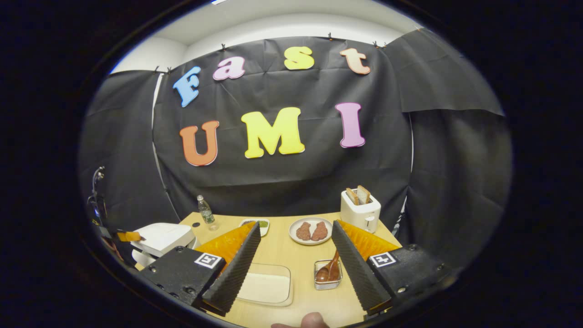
Relative to the camera, the surface at (354,79) sits at a depth of 78 cm.
In this image, the depth of the surface at (334,205) is roughly 90 cm.
The distance of the surface at (354,79) from the surface at (334,205) is about 98 cm.
From the look of it, the surface at (241,71) is 74 cm from the camera.
